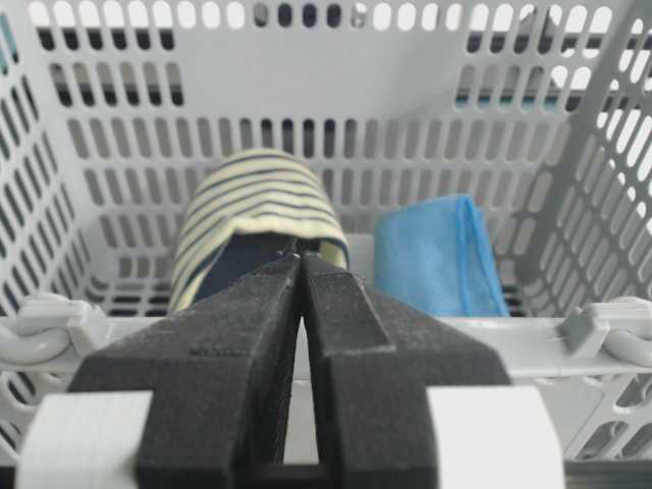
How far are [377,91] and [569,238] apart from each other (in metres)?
0.19

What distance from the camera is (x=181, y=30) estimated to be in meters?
0.47

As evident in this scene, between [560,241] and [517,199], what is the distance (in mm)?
54

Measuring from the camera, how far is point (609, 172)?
1.449ft

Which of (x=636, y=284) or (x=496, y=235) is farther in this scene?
(x=496, y=235)

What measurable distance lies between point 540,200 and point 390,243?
0.18 meters

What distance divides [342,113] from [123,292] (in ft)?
0.84

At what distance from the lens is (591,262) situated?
462 mm

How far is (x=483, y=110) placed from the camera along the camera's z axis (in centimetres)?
51.4

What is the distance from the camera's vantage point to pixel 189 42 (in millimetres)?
478

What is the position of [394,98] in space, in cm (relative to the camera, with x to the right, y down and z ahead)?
(6.3, -11.1, 50.7)

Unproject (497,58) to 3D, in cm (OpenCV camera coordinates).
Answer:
(13.8, -13.6, 48.6)

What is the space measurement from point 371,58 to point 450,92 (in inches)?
2.69

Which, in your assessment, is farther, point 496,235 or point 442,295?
point 496,235

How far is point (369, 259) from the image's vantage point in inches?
18.49

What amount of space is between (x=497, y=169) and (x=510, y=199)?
0.03m

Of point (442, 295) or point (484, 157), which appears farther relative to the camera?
point (484, 157)

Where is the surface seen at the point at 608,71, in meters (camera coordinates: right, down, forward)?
(0.206, -0.118, 0.452)

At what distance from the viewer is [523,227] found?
1.849ft

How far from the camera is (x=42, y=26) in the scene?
47.8 cm

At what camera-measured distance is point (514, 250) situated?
0.57 meters
